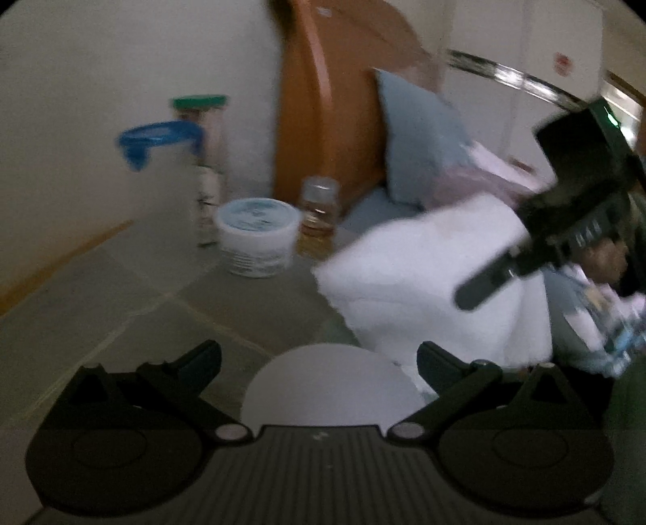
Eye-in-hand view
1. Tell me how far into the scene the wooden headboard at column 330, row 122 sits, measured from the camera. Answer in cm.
48.7 cm
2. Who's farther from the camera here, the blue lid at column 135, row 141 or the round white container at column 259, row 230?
the round white container
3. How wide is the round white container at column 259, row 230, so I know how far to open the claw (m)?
0.087 m
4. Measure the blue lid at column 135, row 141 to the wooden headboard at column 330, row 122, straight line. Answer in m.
0.373 m
